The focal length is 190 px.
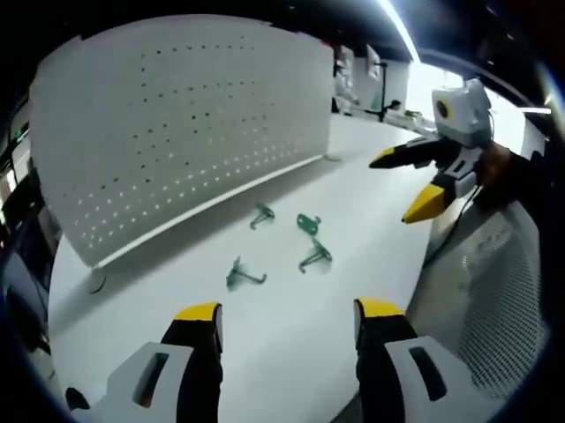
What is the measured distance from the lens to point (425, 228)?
29.8 cm

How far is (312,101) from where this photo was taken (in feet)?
1.427

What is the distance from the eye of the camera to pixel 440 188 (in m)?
0.128

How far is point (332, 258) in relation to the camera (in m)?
0.251

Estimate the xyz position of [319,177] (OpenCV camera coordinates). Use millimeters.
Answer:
(82, -94, 458)

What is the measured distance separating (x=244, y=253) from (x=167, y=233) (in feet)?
0.528

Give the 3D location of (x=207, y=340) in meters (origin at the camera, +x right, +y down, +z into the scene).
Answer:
(-0.036, 0.057, 0.066)

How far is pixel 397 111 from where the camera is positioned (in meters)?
3.048

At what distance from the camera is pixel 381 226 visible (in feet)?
1.004

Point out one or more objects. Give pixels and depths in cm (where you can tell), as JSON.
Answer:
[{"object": "white perforated mounting plate", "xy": [177, 122], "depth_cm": 23.7}, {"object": "grey perforated panel", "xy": [493, 292]}, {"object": "hook", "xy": [262, 215], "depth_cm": 33.0}]

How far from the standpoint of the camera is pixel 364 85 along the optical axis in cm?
326.3

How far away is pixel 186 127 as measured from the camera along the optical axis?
254mm

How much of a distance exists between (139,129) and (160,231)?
185 millimetres

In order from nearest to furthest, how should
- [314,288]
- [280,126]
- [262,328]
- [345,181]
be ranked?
[262,328]
[314,288]
[280,126]
[345,181]

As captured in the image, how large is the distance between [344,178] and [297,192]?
0.478ft

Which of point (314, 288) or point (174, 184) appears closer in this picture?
point (314, 288)

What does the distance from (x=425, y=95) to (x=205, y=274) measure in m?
5.281

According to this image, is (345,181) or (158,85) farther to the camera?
(345,181)
